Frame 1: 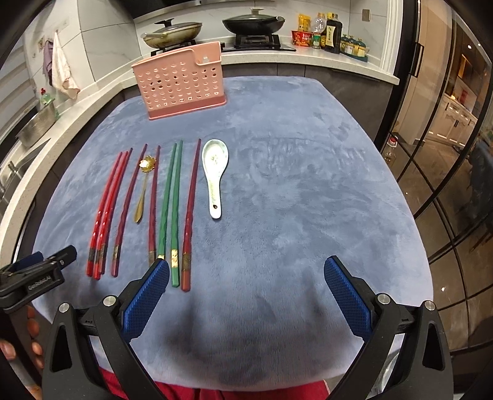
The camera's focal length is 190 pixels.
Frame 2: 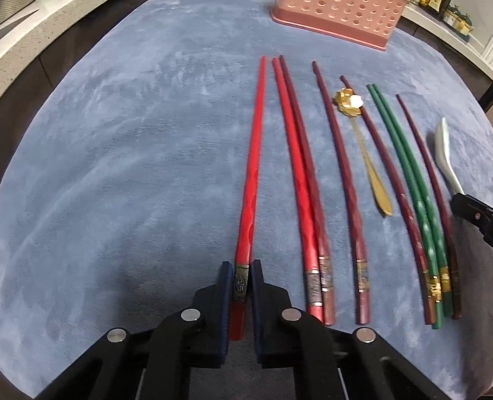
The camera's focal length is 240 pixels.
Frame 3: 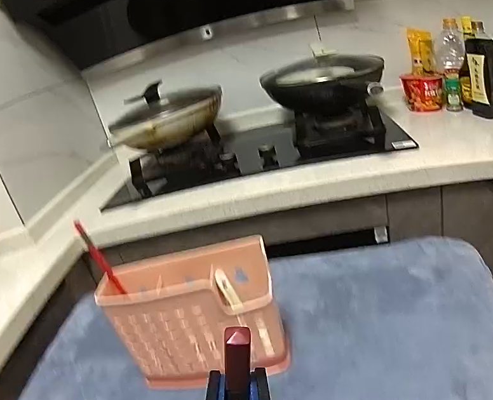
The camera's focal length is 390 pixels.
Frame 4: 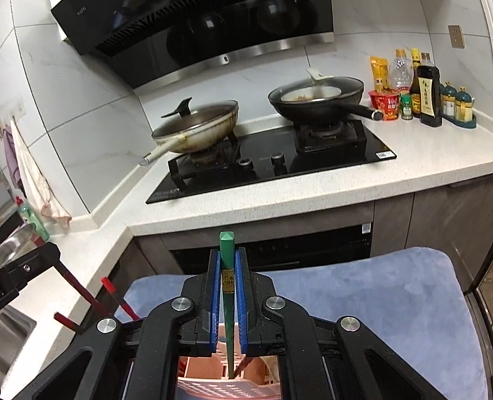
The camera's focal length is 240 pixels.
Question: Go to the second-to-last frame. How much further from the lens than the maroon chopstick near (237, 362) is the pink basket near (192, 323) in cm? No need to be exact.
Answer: 29

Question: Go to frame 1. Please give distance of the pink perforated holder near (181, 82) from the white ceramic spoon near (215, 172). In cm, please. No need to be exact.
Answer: 23

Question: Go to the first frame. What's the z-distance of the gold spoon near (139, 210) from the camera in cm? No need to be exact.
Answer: 22

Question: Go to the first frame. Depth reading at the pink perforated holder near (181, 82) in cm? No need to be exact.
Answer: 31

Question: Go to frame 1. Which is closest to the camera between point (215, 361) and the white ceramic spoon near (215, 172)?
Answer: point (215, 361)

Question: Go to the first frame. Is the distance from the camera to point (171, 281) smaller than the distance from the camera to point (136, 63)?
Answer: Yes.

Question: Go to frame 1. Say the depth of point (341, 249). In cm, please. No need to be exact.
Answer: 18

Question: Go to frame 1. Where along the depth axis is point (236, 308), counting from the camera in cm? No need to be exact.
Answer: 16

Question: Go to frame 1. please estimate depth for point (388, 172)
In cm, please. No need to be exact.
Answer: 25

